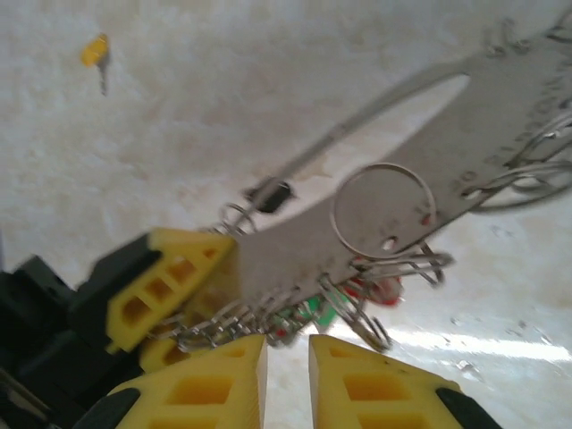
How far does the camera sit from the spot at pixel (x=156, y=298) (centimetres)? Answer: It's 13.9 centimetres away.
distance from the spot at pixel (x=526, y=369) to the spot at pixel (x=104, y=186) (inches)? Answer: Roughly 18.2 inches.
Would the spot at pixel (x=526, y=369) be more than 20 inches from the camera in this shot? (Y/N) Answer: N
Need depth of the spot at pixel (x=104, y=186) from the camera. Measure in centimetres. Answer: Around 42.9 centimetres.
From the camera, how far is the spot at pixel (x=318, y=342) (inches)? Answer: Roughly 3.3 inches.
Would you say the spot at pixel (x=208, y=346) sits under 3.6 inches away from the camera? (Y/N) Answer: N
